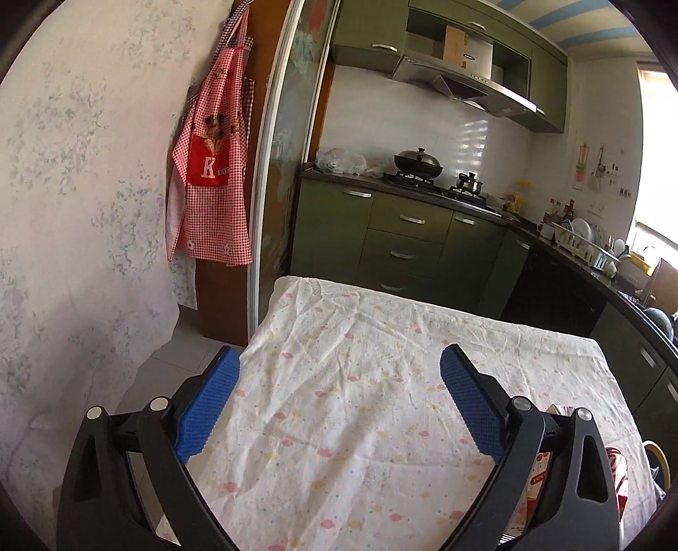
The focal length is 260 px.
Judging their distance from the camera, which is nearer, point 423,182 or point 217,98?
point 217,98

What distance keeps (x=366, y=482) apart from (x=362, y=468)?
0.041 feet

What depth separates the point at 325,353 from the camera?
0.262 metres

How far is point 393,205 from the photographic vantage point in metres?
1.351

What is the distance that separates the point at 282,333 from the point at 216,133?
73.6 cm

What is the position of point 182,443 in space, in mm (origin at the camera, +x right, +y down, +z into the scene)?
(-44, 47, 54)

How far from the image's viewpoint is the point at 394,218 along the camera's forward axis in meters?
1.382

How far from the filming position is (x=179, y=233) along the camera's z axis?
82.2 centimetres

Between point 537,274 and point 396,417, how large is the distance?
1.278 m

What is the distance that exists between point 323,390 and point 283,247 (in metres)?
1.209

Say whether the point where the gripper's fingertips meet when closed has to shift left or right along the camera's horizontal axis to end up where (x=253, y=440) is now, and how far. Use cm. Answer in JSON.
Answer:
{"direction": "left", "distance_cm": 6.2}

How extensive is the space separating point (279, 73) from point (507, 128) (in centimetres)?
188.2

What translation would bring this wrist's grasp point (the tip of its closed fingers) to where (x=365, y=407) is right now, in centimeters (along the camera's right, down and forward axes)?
(2.6, 7.9, 8.0)

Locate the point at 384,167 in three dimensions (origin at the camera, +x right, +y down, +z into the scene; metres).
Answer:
(0.345, -0.792, 1.714)

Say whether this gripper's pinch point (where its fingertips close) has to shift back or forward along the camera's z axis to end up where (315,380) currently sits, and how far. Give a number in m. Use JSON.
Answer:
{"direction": "forward", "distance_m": 0.099}

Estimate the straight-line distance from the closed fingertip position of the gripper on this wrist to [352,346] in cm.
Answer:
15.4

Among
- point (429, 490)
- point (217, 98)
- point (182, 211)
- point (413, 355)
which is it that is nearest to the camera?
point (429, 490)

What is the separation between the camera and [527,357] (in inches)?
11.67

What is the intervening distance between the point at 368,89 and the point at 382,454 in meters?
1.992

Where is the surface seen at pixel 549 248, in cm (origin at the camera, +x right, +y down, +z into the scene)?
(103.8, -14.9, 95.1)

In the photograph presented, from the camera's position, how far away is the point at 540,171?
1.443m

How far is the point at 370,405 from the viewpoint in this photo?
21.4 cm

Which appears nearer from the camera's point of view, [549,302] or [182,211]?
[182,211]

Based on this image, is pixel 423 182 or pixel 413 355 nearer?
pixel 413 355

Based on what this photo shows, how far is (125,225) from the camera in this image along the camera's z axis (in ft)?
1.734

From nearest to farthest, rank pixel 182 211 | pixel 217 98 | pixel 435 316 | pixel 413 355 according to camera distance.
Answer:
pixel 413 355 → pixel 435 316 → pixel 217 98 → pixel 182 211

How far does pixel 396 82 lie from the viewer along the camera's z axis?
1442mm
